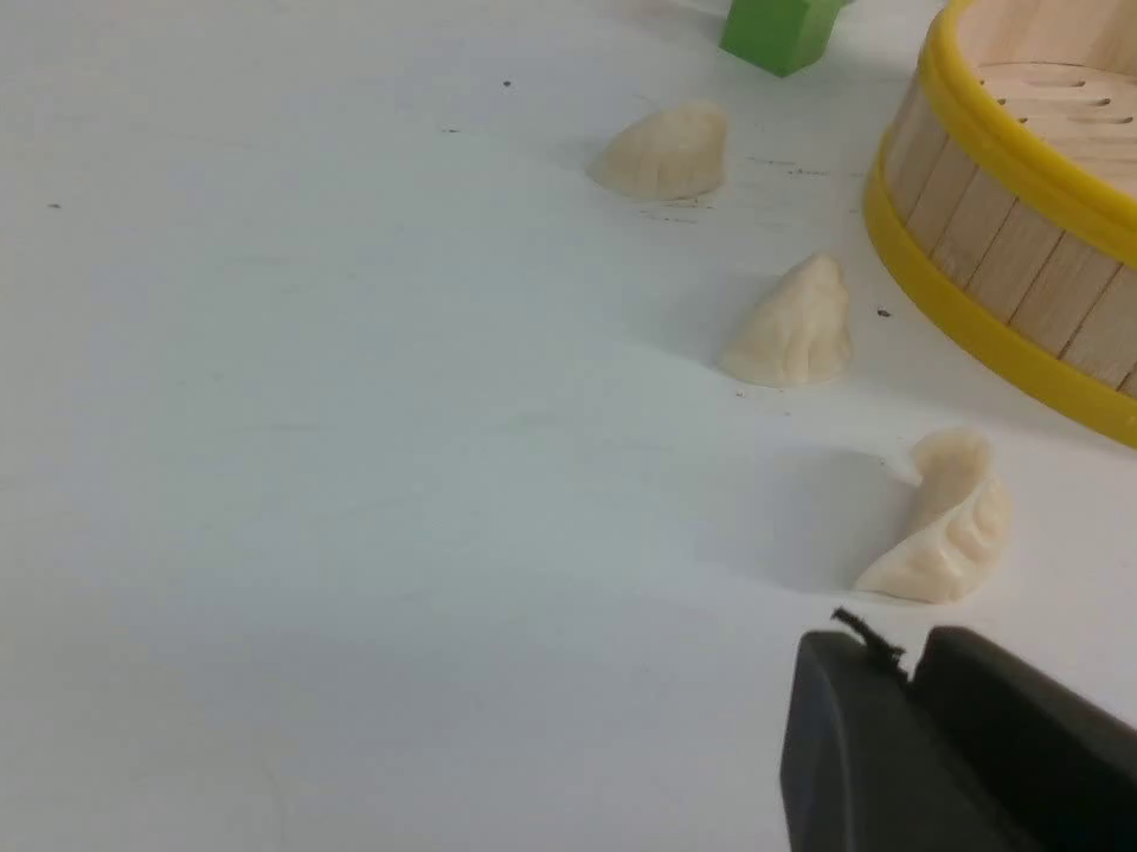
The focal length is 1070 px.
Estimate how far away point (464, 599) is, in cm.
24.9
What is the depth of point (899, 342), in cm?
34.2
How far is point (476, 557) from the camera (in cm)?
25.8
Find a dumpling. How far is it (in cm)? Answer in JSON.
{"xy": [788, 350], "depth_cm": 32.9}
